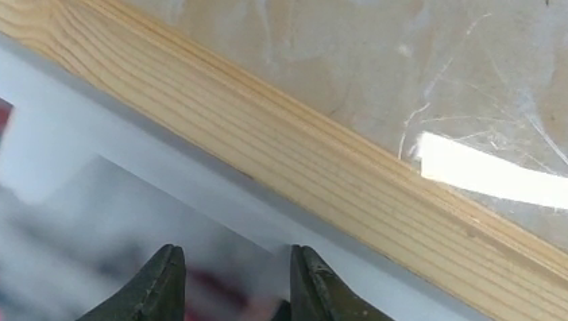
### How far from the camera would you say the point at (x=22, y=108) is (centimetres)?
Around 15.5 cm.

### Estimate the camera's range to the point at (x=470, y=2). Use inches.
Depth: 5.7 in.

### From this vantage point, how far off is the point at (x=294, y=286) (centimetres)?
It's about 14.6 cm away.

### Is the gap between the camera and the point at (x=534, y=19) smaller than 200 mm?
Yes.

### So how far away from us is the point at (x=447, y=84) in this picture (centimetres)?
14.7 cm.

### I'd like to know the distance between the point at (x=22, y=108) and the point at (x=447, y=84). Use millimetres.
112 mm or so.

